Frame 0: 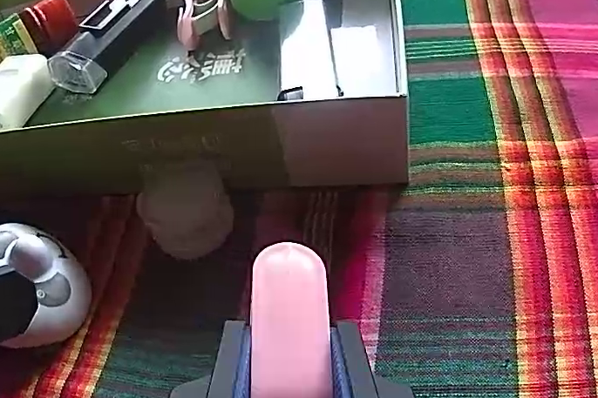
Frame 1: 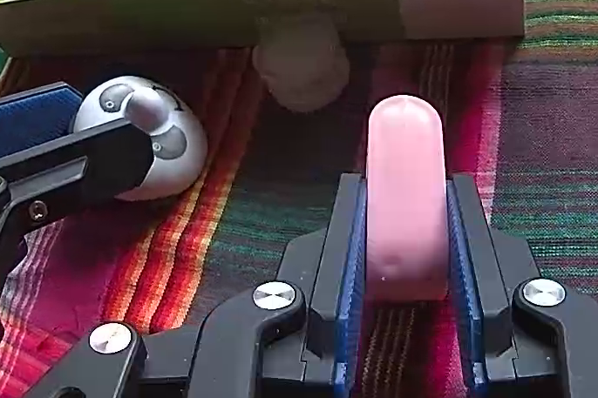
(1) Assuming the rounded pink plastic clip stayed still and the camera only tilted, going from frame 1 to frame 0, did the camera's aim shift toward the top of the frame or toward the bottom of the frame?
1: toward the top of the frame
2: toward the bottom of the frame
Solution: 1: toward the top of the frame
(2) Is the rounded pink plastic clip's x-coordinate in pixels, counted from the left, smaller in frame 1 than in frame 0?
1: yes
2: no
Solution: 2: no
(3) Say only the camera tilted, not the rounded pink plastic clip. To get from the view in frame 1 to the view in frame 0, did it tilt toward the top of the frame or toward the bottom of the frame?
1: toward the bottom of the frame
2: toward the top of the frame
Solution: 2: toward the top of the frame
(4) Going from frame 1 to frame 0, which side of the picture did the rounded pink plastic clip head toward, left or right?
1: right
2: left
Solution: 2: left
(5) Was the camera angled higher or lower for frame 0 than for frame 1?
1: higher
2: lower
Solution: 1: higher
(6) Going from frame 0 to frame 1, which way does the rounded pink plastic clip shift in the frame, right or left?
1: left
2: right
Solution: 2: right
